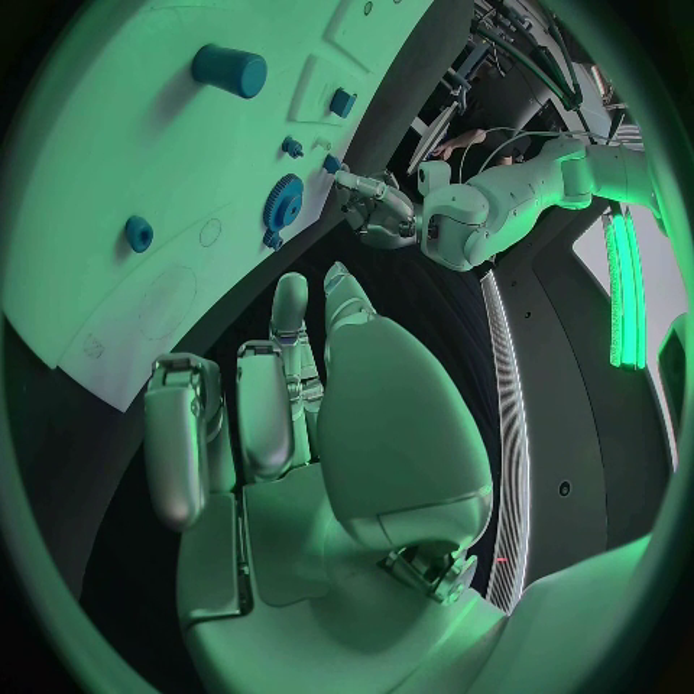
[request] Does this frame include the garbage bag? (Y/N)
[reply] N
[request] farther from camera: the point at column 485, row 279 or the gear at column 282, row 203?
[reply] point at column 485, row 279
